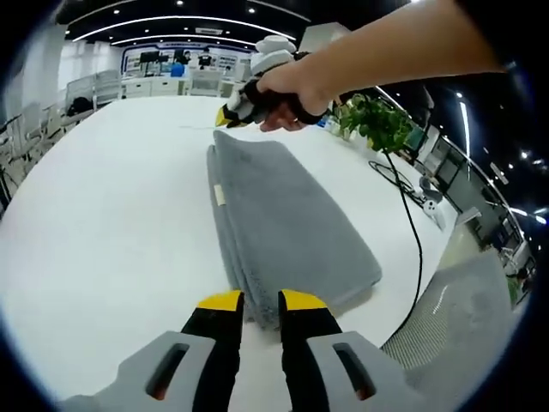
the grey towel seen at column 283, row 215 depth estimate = 10 inches.
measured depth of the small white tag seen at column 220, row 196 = 10 inches.
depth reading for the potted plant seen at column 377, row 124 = 24 inches.
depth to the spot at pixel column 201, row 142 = 15 inches.
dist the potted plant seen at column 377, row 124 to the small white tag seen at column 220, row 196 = 29 inches.
